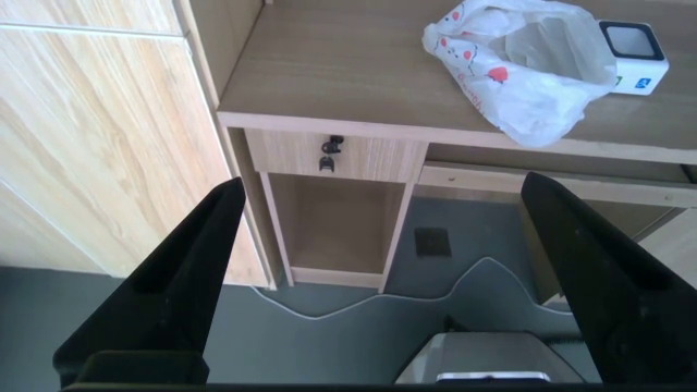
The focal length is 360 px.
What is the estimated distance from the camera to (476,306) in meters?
1.046

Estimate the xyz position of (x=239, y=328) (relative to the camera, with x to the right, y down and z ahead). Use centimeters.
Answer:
(-29.6, 34.4, 99.1)

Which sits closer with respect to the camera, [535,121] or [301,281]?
[535,121]

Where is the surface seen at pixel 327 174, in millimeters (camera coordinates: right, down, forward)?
(-32, -50, 617)

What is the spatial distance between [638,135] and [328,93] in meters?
0.467

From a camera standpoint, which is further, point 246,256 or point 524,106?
point 246,256

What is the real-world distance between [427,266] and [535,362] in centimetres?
44.6

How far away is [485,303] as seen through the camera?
1054 mm

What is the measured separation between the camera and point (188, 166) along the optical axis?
596mm

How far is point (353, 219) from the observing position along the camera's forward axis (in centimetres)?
106.7

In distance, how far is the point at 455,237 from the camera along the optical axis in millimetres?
1183

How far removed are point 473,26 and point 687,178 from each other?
0.450 metres

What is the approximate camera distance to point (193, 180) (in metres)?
0.626

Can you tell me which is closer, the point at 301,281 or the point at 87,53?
the point at 87,53

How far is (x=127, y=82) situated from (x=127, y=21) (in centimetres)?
9.0

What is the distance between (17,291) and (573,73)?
4.791 ft

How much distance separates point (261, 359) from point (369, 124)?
0.728 m

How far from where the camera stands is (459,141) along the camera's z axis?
1.713 feet

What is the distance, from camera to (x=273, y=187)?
703mm

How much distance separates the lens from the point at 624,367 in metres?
0.083

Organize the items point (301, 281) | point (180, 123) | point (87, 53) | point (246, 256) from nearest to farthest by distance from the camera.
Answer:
point (87, 53)
point (180, 123)
point (246, 256)
point (301, 281)

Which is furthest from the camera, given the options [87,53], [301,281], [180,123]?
[301,281]

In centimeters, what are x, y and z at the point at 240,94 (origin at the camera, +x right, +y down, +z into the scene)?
(-15.7, -16.3, 52.9)
